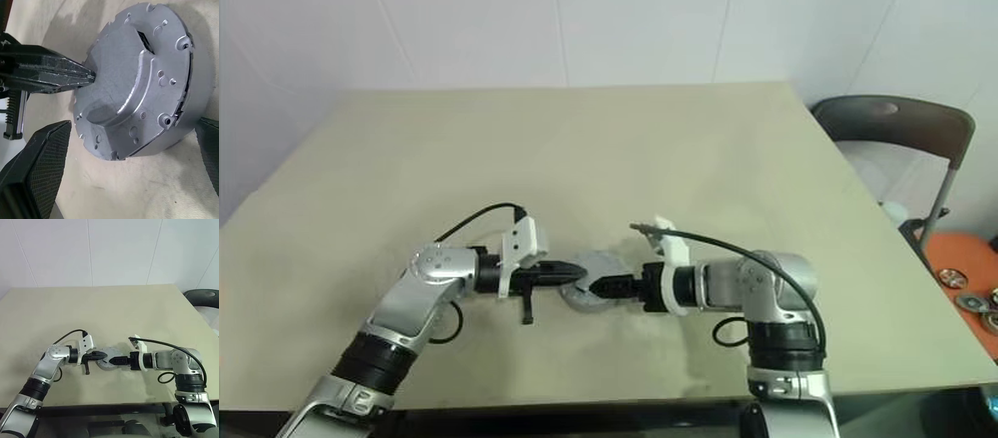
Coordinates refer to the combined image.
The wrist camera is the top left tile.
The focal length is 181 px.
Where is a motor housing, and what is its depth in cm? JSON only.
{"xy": [186, 98], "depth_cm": 7.8}
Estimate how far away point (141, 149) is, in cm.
8.9
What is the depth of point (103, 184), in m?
0.151
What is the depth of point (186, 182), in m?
0.101
